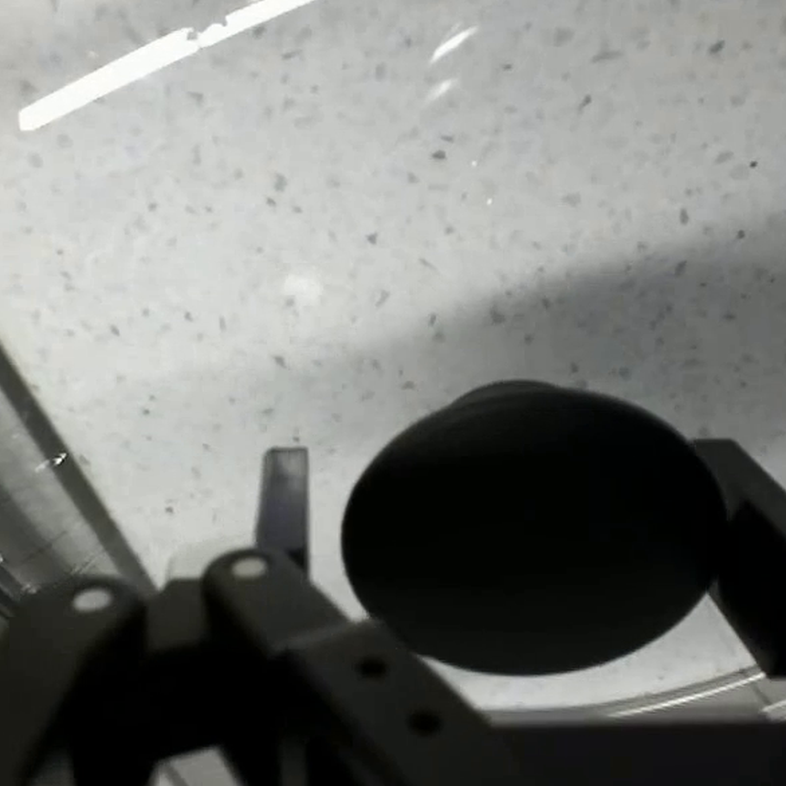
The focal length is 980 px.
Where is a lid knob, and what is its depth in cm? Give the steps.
Location: (533, 535)
Edge pixels: (350, 495), (718, 569)
Size in pixels = √((718 - 350)² + (569 - 495)²) = 375 px
Real size ≈ 5.8 cm
Depth = focal length · real size / size in pixels = 980 · 5.8 / 375 = 15.2 cm
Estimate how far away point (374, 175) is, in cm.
18.9
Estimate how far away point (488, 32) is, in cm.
17.2
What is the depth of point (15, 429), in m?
0.23
